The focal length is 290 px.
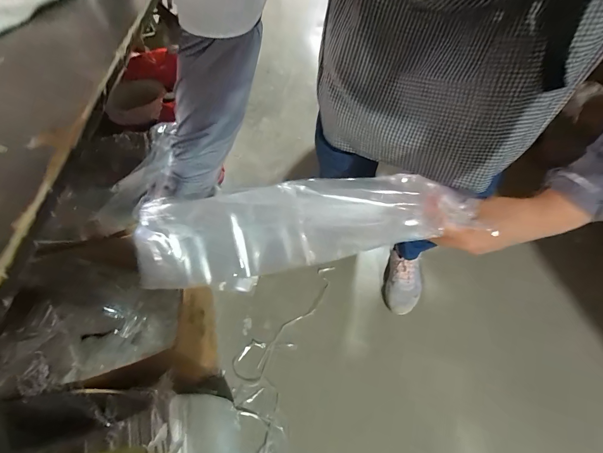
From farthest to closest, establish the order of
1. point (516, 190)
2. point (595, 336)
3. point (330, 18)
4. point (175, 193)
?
point (516, 190) > point (595, 336) > point (330, 18) > point (175, 193)

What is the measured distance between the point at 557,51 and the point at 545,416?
99.0cm

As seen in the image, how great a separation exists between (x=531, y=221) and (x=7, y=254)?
1.477 ft

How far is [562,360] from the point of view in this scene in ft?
2.751

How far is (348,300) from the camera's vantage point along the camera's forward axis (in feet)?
3.027

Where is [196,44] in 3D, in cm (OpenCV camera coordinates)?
(-12.5, -21.7, 34.8)

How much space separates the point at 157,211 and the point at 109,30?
0.303 metres

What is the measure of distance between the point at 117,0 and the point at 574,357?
4.377 feet

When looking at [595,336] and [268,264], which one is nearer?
[268,264]

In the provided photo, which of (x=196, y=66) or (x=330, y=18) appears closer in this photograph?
(x=196, y=66)

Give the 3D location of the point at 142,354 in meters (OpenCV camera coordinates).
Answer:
(-0.404, 0.325, 0.743)

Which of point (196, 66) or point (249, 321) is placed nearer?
point (196, 66)

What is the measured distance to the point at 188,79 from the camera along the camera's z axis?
0.370 meters

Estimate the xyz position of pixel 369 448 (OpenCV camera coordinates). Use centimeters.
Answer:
(16.9, 55.6, 73.3)

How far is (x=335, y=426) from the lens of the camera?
2.483 feet

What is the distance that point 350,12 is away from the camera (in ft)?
1.688

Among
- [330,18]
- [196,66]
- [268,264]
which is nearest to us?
[196,66]

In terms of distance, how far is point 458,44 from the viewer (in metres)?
0.472

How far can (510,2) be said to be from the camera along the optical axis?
0.407m

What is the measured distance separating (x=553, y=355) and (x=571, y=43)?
858mm

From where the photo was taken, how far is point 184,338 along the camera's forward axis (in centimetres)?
62.5

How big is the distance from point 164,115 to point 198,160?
2.318 feet

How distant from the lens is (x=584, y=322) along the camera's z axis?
0.827m
